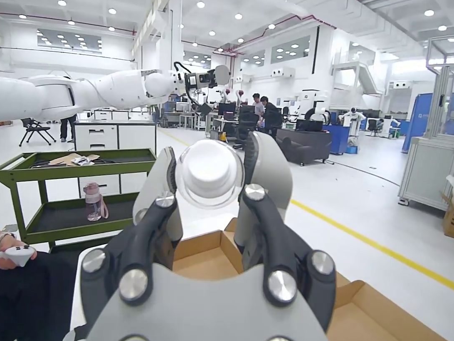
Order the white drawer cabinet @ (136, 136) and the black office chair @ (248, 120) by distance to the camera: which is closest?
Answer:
white drawer cabinet
